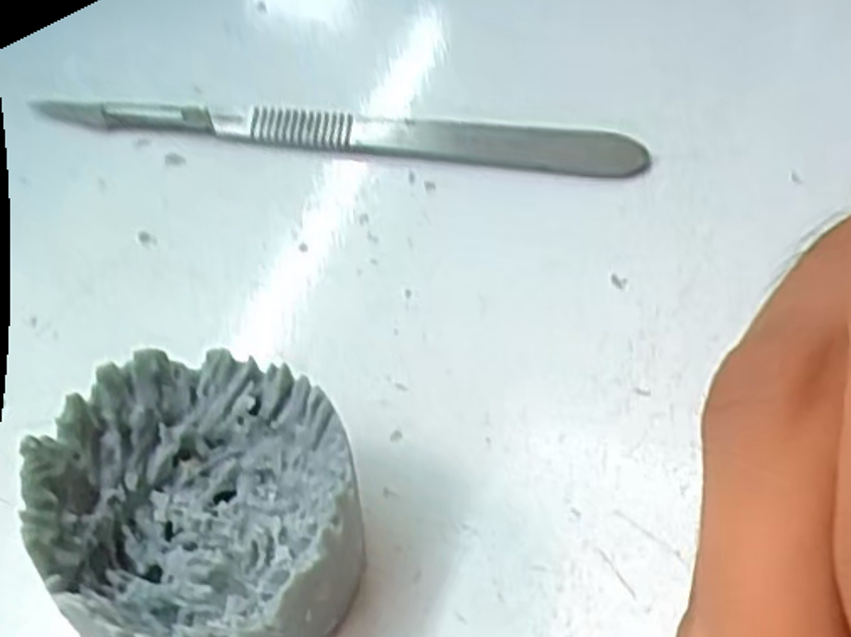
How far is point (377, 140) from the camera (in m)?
0.222
